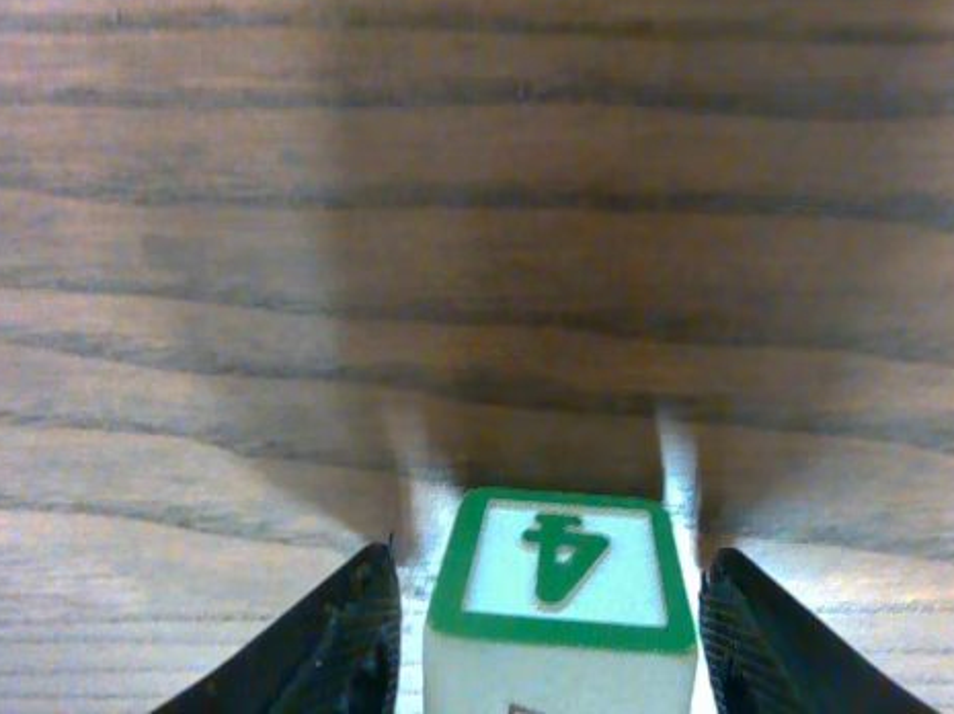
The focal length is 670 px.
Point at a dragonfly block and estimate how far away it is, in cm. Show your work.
Location: (561, 632)
Endpoints: (431, 601), (686, 601)
Size in pixels = 686 - 431 = 255 px
Real size ≈ 2.9 cm
Distance from the camera = focal length × real size / size in pixels = 670 × 2.9 / 255 = 7.6 cm
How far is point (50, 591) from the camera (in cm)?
10.8
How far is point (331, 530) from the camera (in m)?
0.102
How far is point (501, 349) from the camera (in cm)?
9.2
